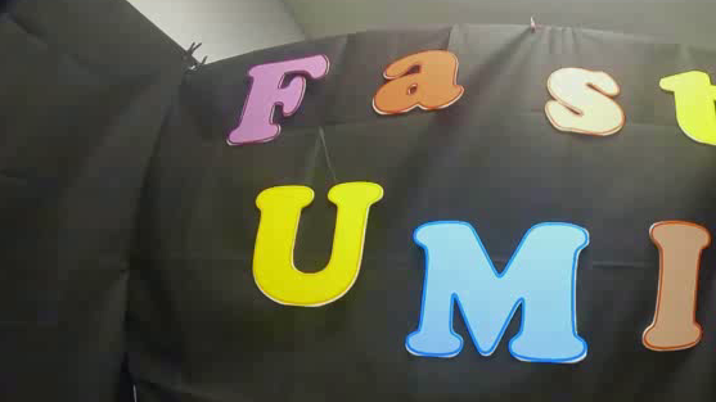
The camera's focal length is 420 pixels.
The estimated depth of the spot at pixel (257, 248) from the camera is 37.9 inches.
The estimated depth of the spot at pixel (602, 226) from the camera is 28.0 inches.
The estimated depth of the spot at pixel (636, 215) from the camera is 27.3 inches.
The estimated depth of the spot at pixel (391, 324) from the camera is 31.1 inches.
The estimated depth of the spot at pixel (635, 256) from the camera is 26.3 inches.
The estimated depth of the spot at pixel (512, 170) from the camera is 32.2 inches.
